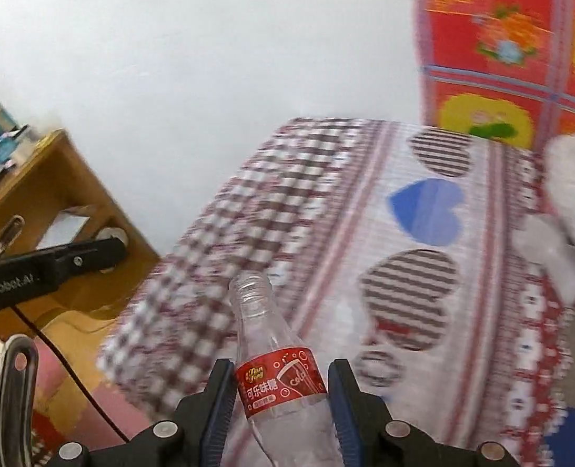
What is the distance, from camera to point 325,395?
3.95 inches

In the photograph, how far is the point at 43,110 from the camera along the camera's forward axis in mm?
784

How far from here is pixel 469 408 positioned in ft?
0.495

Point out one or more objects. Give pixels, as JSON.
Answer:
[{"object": "clear plastic bottle", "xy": [289, 399]}]

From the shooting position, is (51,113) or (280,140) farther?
(51,113)

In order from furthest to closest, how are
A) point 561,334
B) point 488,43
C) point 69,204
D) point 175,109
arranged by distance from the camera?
1. point 69,204
2. point 175,109
3. point 488,43
4. point 561,334

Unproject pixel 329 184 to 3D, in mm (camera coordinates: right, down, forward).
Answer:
(41, -48, 315)

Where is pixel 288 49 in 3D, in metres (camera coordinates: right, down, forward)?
(0.002, -0.235, 0.364)

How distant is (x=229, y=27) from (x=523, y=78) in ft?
1.161

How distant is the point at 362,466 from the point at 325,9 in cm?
39.1

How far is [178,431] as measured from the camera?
6.6 centimetres

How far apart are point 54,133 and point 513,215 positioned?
1180mm

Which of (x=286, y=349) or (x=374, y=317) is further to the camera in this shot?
(x=374, y=317)

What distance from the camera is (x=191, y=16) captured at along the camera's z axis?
372 millimetres

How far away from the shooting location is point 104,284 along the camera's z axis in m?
1.331

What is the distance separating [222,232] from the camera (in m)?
0.311

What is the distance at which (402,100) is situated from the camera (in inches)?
13.59

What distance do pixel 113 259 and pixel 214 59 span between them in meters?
0.377
